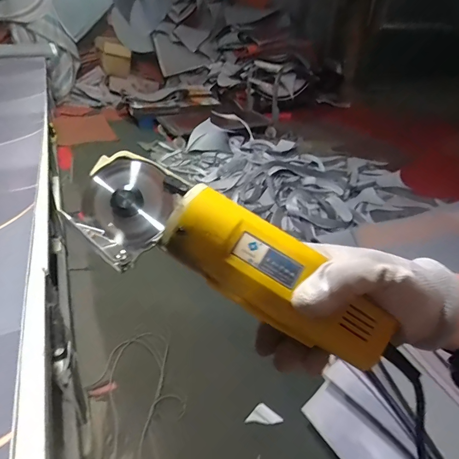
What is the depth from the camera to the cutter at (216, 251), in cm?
25.8
